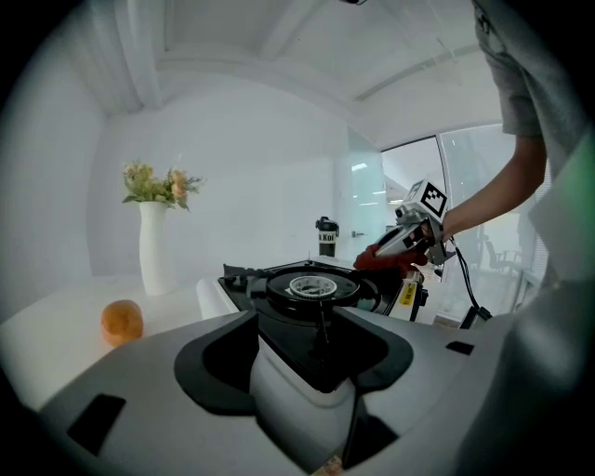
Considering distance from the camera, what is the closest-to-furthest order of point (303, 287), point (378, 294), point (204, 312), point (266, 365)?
point (266, 365) < point (204, 312) < point (378, 294) < point (303, 287)

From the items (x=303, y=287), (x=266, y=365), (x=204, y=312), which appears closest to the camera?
(x=266, y=365)

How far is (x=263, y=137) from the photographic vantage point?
1033 mm

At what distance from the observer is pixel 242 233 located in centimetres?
102.6

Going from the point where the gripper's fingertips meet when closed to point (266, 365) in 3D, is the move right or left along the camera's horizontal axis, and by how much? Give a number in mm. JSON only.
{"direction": "left", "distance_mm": 28}

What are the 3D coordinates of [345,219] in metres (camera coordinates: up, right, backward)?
(0.223, 0.543, -1.555)

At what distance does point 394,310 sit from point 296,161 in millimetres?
1346

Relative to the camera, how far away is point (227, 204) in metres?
0.956

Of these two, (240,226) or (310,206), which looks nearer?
(240,226)

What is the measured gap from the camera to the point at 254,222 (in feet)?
3.499

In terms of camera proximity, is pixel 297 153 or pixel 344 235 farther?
pixel 344 235

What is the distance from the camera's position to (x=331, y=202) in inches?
56.41

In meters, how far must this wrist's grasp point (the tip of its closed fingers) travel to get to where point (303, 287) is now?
0.096

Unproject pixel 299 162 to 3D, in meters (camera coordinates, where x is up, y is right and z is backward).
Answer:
(0.725, 0.017, -1.221)

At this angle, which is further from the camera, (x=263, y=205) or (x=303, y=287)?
(x=263, y=205)

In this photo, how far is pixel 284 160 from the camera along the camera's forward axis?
1143mm

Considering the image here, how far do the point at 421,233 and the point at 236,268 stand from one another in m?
0.326

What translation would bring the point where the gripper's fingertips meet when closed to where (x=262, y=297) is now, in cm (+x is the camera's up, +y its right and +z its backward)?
(-1.8, -5.1, -5.0)

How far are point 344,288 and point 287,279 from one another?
8.9 centimetres

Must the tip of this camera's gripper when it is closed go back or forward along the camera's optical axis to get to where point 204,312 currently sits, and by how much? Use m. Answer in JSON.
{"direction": "forward", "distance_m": 0.024}

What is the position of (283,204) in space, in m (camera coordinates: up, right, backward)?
(0.302, -0.127, -1.174)

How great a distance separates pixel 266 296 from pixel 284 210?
107.3 centimetres

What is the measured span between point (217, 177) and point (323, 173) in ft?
3.257

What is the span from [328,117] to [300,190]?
1088 millimetres

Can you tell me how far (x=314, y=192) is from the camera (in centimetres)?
132.3

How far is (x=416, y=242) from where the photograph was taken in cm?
21.4

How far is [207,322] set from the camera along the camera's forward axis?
6.6 centimetres
